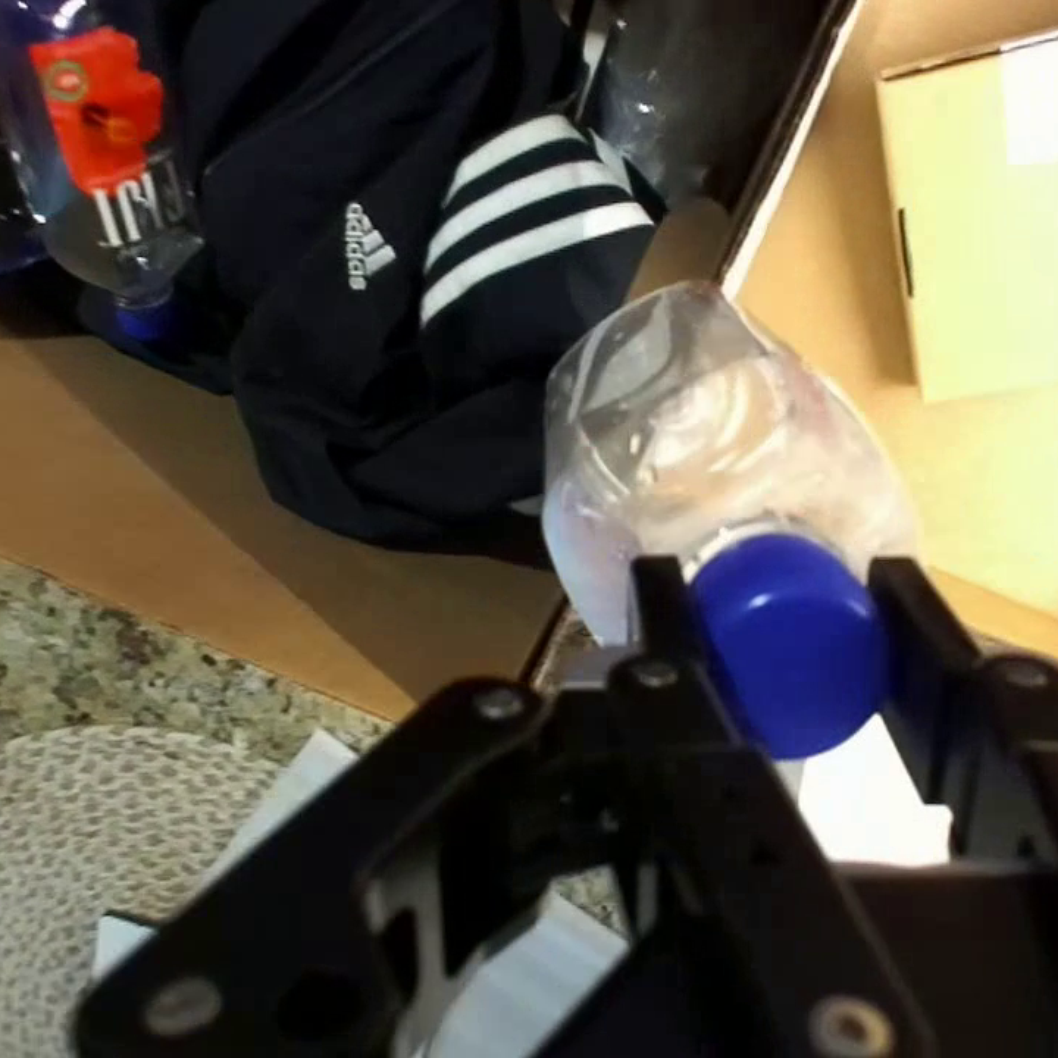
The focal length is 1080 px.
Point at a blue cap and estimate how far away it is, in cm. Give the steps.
Position in the image: (789, 614)
Edge pixels: (761, 537), (828, 749)
Apparent size = sqrt((828 - 761)^2 + (749 - 537)^2) = 222 px
Actual size: about 3.2 cm
Depth = focal length * actual size / apparent size = 1080 * 3.2 / 222 = 15.6 cm
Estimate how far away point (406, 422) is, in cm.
48.0
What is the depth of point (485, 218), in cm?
41.3
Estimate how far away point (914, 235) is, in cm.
51.3
